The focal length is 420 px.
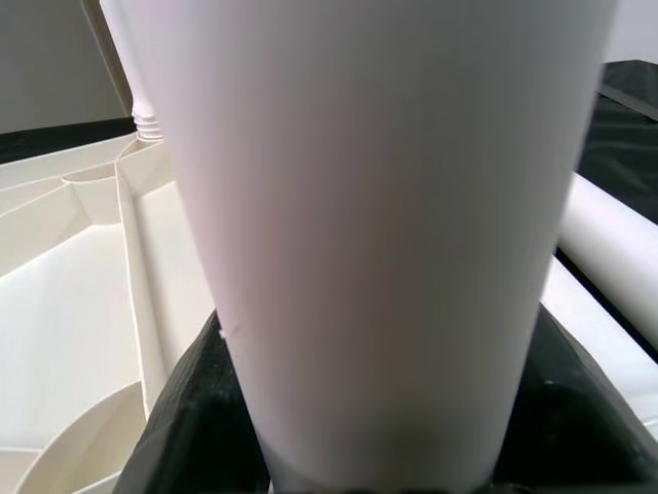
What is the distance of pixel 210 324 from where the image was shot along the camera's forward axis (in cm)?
7.6

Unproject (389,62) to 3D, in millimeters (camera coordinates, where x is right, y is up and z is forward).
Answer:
(6, 18, 41)

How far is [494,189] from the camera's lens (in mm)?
49

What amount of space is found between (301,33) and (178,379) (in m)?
0.052

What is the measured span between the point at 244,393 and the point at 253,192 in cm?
3.0

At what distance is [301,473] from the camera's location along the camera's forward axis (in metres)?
0.060

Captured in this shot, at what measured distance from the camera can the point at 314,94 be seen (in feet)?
0.134

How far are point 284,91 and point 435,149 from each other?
17mm

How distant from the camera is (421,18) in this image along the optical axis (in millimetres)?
40

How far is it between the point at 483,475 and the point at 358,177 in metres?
0.049

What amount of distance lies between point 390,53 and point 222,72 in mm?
16

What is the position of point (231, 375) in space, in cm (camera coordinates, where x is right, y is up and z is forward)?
(-1.4, -2.0, 6.2)

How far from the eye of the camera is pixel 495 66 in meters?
0.043

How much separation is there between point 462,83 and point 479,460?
0.051 meters

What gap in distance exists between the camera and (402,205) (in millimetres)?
47

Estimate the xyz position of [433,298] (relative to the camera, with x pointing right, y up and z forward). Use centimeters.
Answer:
(1.3, -0.7, 5.4)

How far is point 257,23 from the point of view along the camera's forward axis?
3.8 centimetres

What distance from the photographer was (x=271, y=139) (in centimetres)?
4.3
